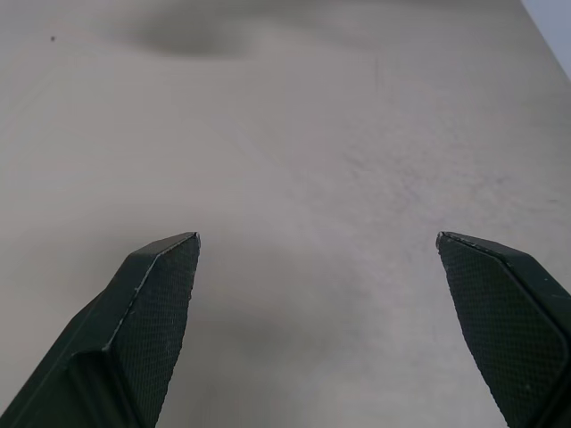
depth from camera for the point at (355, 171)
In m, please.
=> It's 0.239 m away.
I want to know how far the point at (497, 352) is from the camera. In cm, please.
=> The point at (497, 352) sits about 7.4 cm away.
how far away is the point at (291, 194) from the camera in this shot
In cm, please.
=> The camera is 22.4 cm from the point at (291, 194).
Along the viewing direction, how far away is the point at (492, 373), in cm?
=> The camera is 7.6 cm from the point at (492, 373).
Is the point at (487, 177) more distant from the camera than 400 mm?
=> nope
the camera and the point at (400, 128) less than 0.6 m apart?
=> yep
